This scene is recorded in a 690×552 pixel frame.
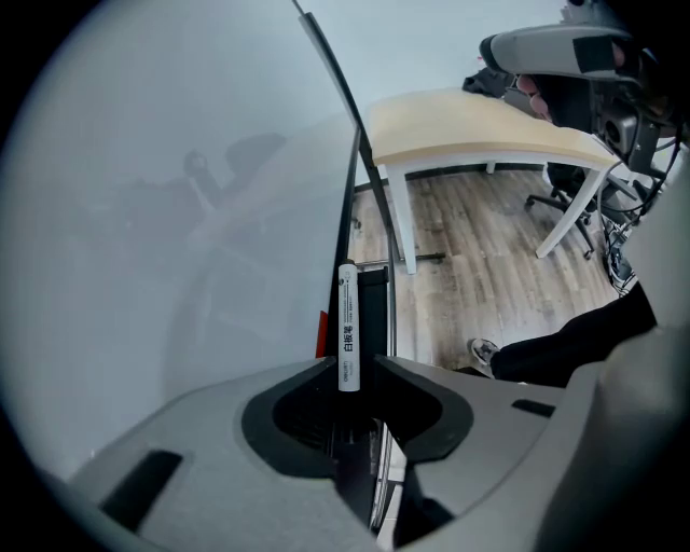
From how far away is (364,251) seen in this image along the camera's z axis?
133.3 centimetres

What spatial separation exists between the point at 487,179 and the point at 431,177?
57.0 cm

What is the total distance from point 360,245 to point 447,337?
960 mm

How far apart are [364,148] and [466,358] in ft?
3.726

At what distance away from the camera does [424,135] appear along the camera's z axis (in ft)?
1.165

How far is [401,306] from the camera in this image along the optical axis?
1060 mm

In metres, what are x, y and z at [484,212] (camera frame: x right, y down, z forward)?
(1.107, -0.511, 1.064)

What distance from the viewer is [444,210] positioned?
1215 mm

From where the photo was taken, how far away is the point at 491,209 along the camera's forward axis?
3.448 feet

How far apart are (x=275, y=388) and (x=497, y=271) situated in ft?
4.338

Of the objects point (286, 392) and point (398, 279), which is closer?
point (286, 392)

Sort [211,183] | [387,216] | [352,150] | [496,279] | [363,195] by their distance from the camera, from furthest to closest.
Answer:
[363,195] → [496,279] → [387,216] → [352,150] → [211,183]

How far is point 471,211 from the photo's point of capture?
1.115 meters

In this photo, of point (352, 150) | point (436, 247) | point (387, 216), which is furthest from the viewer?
point (436, 247)

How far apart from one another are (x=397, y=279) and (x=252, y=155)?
114.9 centimetres

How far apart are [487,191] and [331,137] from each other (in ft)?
5.537

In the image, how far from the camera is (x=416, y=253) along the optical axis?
116.6cm

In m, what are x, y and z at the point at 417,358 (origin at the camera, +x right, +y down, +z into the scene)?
(0.415, 0.511, 0.888)

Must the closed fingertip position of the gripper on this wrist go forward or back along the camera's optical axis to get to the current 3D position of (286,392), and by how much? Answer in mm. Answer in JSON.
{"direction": "back", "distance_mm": 51}

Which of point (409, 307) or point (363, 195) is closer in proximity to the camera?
point (409, 307)

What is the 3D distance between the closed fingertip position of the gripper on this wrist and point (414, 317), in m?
1.004

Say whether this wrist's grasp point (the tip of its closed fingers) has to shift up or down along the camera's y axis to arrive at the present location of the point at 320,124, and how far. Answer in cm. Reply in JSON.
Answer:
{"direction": "up", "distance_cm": 24.1}

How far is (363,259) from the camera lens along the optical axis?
4.281 ft

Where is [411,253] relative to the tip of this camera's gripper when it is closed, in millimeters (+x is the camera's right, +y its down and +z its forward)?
(358, -179, 819)

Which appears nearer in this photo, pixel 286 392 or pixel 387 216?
pixel 286 392

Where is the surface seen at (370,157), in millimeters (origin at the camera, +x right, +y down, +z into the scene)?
(63, -357, 431)

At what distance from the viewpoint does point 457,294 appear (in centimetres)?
94.0
